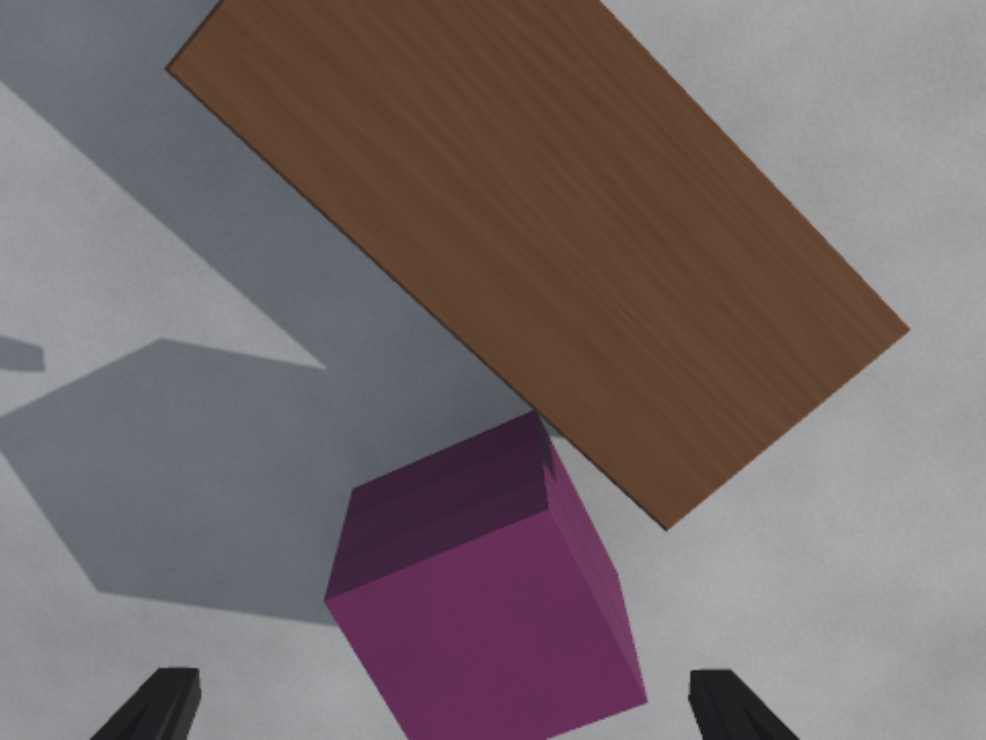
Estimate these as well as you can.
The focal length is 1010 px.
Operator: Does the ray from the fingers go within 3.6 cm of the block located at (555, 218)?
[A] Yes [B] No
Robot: B
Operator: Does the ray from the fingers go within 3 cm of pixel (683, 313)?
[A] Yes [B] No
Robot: B
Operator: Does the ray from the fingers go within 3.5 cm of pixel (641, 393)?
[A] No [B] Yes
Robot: A
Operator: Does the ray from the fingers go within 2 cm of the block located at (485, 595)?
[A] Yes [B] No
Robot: A
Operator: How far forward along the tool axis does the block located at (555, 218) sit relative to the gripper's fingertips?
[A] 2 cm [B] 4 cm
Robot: B
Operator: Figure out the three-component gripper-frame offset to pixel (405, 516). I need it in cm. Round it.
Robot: Left by 1 cm, up by 0 cm, forward by 5 cm
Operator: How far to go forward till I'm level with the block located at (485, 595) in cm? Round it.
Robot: 3 cm
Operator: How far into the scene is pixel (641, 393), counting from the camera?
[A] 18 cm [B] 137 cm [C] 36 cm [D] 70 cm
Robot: A
